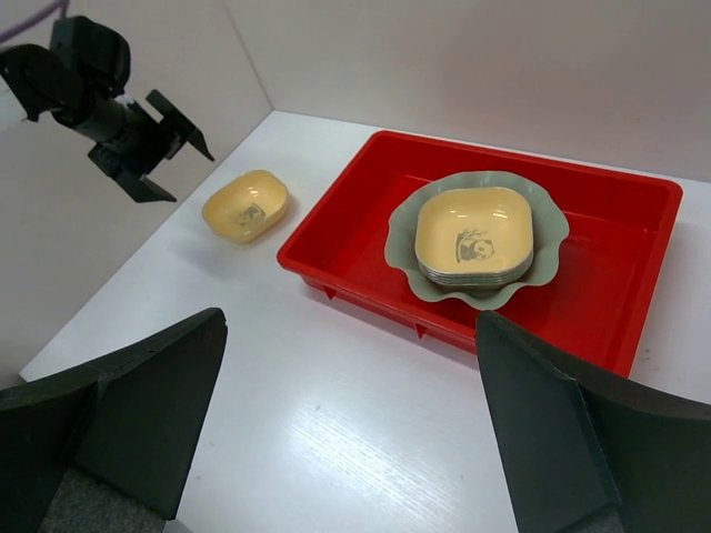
Which has the larger depth value, the bin at (367,301) or point (36,314)? Tell me briefly. -> That would be point (36,314).
Tell me if the loose yellow dish at (246,204) is beyond 50 centimeters from the camera. -> Yes
camera-to-point (342,51) minus camera-to-point (653,500)? Tell me briefly. -> 69.5 centimeters more distance.
Tell me which of point (223,143) and point (272,481) sits nearer to the lens. Tell me briefly. -> Point (272,481).
Looking at this photo, what's the depth of point (49,503)? Tell me briefly. -> Somewhere near 6.9 centimeters.
Is point (173,49) less than 40 centimeters out from the lens? -> No
